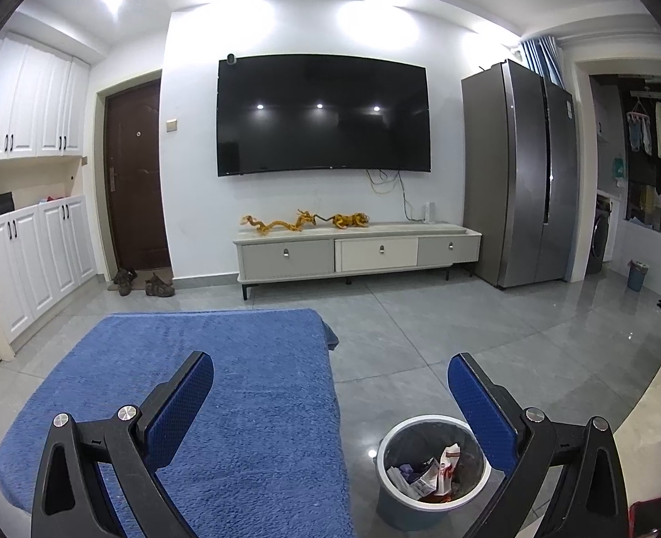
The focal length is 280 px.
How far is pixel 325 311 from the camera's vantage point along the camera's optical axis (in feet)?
5.233

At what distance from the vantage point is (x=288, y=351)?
1.602ft

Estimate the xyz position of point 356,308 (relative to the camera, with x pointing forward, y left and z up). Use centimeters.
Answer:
(162.8, -15.7, -23.2)

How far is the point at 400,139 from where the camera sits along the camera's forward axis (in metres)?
1.813

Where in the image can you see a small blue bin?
[637, 275]

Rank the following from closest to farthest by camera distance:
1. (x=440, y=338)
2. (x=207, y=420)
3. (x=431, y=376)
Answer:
(x=207, y=420)
(x=431, y=376)
(x=440, y=338)

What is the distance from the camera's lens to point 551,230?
5.476ft

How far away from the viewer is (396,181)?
6.469 ft

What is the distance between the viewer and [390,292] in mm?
1821

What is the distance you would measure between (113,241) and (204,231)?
142.0cm

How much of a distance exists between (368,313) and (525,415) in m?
1.506

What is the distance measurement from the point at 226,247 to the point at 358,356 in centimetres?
127.4

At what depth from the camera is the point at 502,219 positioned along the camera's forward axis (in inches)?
66.37

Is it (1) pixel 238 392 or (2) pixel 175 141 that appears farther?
(2) pixel 175 141

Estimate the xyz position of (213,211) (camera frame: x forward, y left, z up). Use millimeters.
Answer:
(1824, 835, 410)

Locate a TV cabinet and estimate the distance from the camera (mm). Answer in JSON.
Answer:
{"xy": [356, 249], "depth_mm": 1790}

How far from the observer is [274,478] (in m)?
0.241

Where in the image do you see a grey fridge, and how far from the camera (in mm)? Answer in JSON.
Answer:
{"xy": [522, 171], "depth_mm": 1472}

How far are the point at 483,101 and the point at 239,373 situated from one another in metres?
2.296

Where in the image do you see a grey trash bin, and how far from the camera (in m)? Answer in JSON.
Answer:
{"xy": [396, 505], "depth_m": 0.365}

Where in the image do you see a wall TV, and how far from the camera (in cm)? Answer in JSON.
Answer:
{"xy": [322, 113], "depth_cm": 166.6}
